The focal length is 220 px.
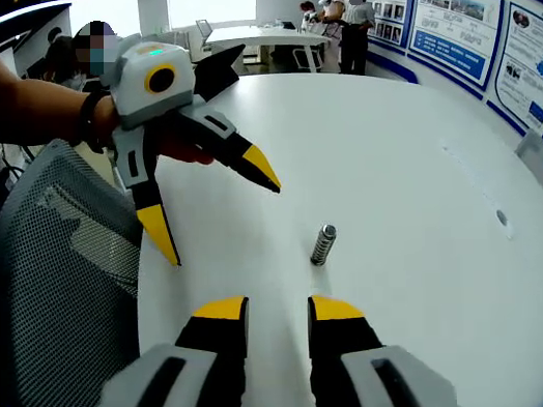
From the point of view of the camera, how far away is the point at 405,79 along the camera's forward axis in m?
1.999

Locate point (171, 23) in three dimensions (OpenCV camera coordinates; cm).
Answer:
(-194.8, -338.1, 275.2)

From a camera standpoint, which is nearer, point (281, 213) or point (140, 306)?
point (140, 306)

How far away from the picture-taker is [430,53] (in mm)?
1479

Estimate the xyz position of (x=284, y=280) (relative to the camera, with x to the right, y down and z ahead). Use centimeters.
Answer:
(1.2, 7.6, 20.7)

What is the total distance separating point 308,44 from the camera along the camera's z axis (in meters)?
1.608

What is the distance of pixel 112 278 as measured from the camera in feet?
0.631

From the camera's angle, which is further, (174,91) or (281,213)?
(281,213)

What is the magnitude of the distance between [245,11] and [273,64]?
6.932 ft

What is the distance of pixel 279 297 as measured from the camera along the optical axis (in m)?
0.195

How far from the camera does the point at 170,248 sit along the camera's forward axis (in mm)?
154

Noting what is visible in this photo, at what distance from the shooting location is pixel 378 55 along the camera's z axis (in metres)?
2.286

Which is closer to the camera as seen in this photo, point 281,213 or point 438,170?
point 281,213

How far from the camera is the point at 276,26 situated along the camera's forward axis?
2.552 meters

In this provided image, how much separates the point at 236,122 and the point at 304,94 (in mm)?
216

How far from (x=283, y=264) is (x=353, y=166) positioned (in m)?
0.195

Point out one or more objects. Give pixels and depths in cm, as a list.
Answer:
- springs (323, 245): 18.7 cm

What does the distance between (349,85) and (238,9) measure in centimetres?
406.8
